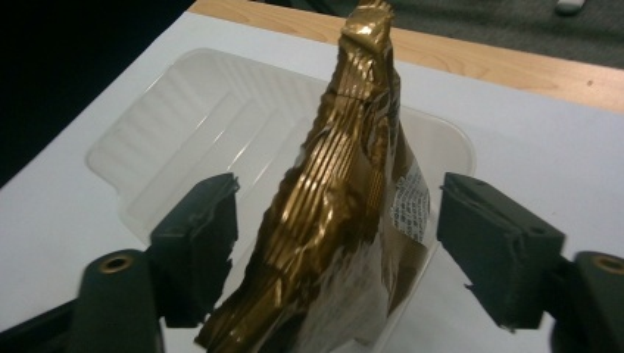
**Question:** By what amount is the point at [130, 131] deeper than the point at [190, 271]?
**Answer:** 18.1 cm

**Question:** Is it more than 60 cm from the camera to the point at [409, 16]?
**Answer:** yes

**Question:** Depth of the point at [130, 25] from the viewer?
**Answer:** 50.4 cm

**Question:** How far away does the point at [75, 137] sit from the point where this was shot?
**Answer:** 40.4 cm

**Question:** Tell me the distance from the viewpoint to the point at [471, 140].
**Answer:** 24.6 cm

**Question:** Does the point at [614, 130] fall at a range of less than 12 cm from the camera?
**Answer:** no

